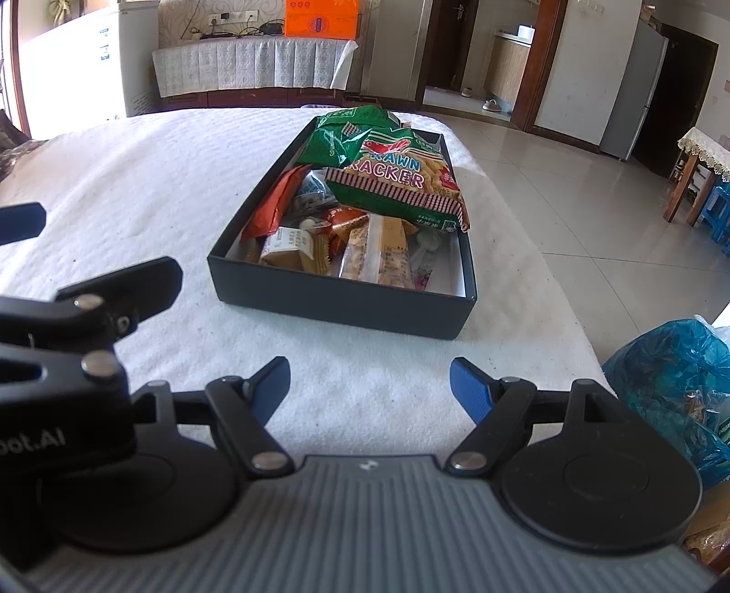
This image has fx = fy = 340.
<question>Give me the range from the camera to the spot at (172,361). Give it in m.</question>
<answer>approx. 0.186 metres</answer>
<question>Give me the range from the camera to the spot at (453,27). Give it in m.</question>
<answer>approx. 2.705 metres</answer>
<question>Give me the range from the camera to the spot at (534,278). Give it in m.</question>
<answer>approx. 0.282 metres</answer>
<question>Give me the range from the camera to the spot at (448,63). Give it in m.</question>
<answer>approx. 2.990 metres</answer>
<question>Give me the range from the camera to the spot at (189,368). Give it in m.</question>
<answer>approx. 0.185 metres</answer>
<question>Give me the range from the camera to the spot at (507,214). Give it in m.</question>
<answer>approx. 0.358 metres</answer>
